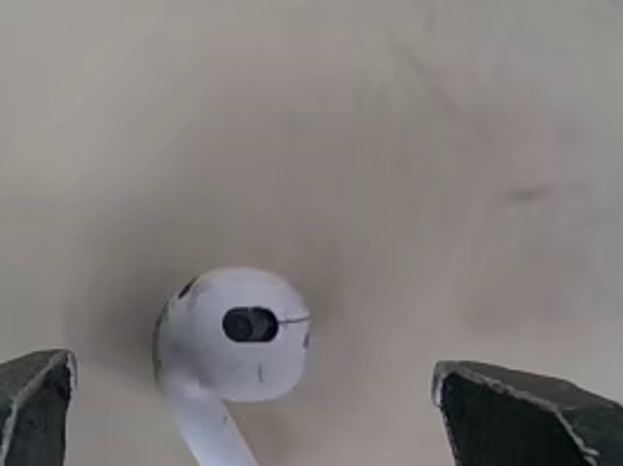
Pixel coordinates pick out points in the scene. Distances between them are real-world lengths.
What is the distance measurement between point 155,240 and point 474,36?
4.2cm

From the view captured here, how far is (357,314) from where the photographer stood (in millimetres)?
110

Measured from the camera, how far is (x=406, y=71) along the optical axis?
10.5 cm

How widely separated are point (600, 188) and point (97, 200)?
0.193 feet

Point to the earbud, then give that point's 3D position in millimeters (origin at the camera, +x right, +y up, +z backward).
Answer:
[237, 338], at (-9, -12, -106)

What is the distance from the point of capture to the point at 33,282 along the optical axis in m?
0.102

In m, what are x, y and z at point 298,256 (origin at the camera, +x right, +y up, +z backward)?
(-0.002, -0.003, -0.107)

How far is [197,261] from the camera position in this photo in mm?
105

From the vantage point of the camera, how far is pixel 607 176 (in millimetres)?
112

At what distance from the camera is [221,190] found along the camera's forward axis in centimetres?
10.4

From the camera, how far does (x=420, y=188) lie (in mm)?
108

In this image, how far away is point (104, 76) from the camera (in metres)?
0.099

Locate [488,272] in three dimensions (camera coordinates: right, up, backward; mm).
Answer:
(21, -5, -112)

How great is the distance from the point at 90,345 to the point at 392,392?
0.037m
